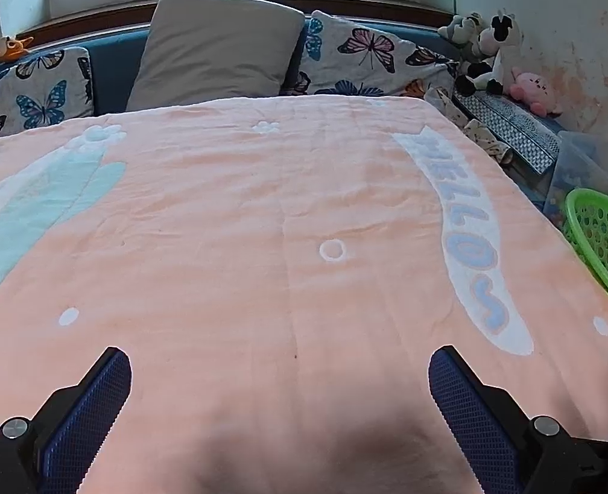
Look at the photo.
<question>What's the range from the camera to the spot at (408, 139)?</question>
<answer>It's about 51.6 cm away.</answer>
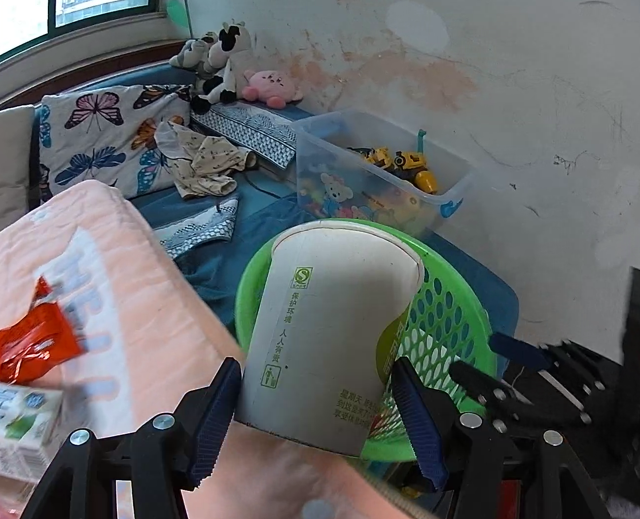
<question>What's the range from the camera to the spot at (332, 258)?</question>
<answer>It's about 11.0 cm away.</answer>
